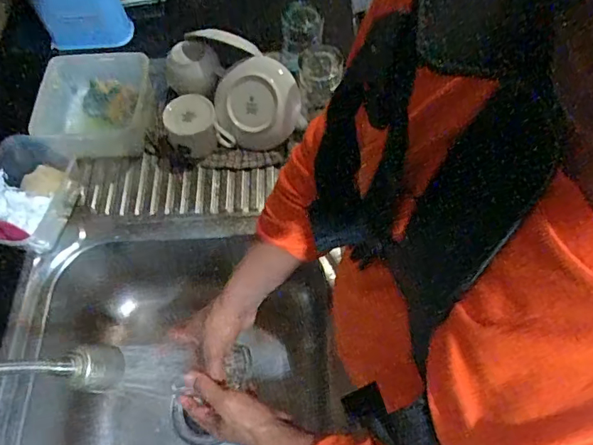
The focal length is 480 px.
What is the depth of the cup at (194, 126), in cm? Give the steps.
Opposite edges: (175, 98), (211, 153)
Actual size ≈ 10.6 cm
Apparent size = sqrt((211 - 175)^2 + (153 - 98)^2) = 66 px
Depth = focal length * actual size / apparent size = 480 * 10.6 / 66 = 77.1 cm
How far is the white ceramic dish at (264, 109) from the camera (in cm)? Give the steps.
Opposite edges: (258, 55), (258, 151)
Actual size ≈ 15.1 cm
Apparent size = 151 - 55 = 96 px
Depth = focal length * actual size / apparent size = 480 * 15.1 / 96 = 75.5 cm
